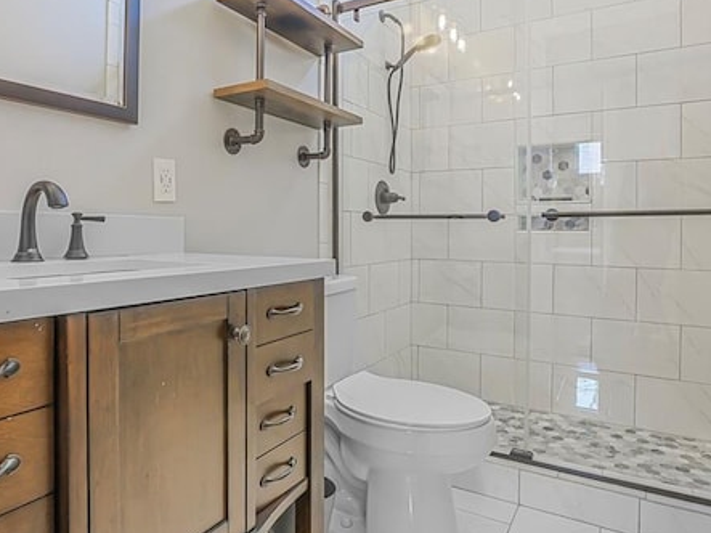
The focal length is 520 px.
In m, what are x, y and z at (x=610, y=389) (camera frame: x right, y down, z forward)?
(1.17, 0.56, 2.51)

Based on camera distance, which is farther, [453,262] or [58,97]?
[453,262]

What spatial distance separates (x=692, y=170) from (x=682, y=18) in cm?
66

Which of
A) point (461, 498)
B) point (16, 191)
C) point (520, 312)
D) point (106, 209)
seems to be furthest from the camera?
point (520, 312)

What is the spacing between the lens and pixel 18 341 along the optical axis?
0.58 m

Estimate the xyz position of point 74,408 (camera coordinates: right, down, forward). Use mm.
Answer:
(-340, 171, 623)

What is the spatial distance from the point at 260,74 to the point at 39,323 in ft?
3.81

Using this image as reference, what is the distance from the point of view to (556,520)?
186cm

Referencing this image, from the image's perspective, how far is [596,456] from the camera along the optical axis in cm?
208

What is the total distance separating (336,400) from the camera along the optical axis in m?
1.65

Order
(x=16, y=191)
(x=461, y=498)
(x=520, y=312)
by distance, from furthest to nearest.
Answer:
(x=520, y=312) > (x=461, y=498) > (x=16, y=191)

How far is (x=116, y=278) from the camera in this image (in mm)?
691

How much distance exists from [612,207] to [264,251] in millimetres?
1666

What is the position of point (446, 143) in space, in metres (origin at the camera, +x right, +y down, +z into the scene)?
(0.47, -0.64, 2.70)

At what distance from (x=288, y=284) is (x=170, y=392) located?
0.33m

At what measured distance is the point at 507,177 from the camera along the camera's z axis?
257cm

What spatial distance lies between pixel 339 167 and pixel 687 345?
170 cm

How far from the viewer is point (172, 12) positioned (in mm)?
1363

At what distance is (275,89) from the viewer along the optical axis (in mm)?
1476

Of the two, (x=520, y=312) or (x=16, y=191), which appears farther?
(x=520, y=312)

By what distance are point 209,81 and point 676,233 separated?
206 cm

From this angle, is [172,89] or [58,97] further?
[172,89]

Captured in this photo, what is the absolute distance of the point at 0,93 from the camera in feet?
3.21
